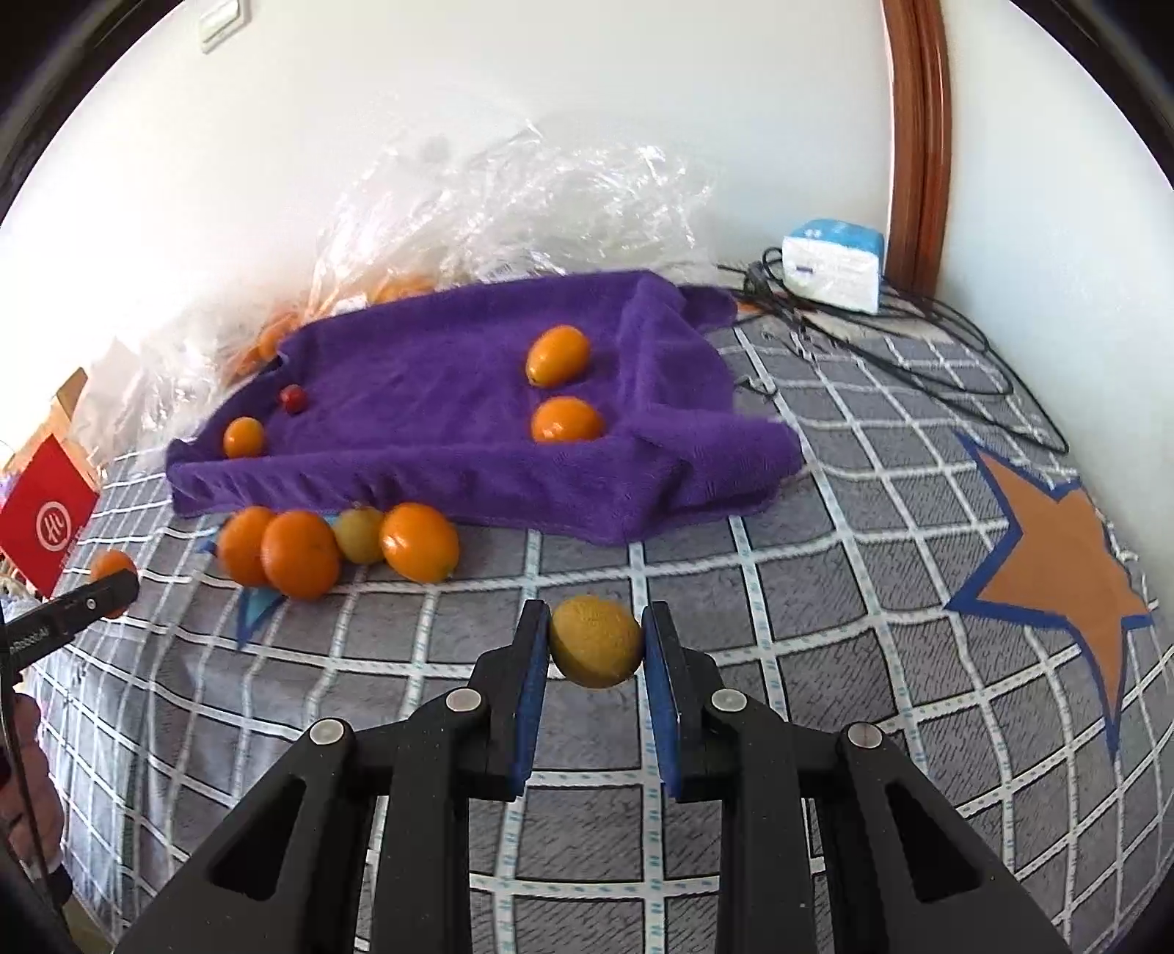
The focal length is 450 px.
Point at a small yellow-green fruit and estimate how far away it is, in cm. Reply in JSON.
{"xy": [596, 641], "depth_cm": 10.6}
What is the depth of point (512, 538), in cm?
19.4
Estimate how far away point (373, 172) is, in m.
0.305
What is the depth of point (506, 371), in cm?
28.1
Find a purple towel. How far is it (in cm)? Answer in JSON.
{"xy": [422, 398], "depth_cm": 27.5}
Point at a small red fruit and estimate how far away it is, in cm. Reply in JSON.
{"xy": [295, 398], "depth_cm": 28.5}
